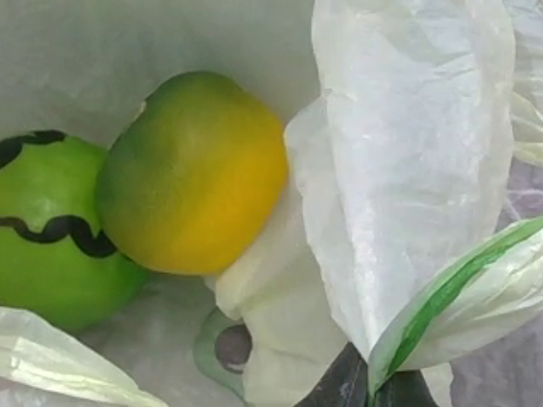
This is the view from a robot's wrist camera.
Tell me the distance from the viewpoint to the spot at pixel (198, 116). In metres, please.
0.268 metres.
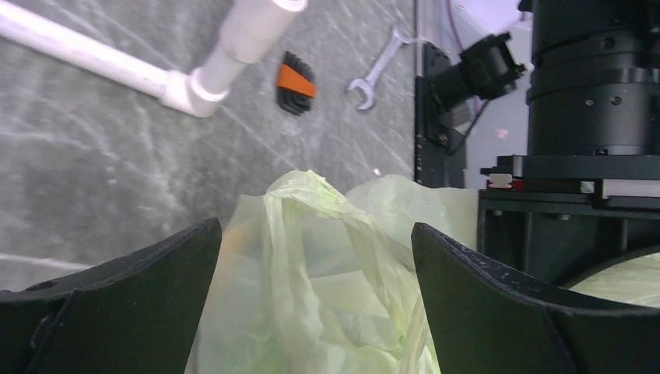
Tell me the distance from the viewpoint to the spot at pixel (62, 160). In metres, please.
0.258 metres.
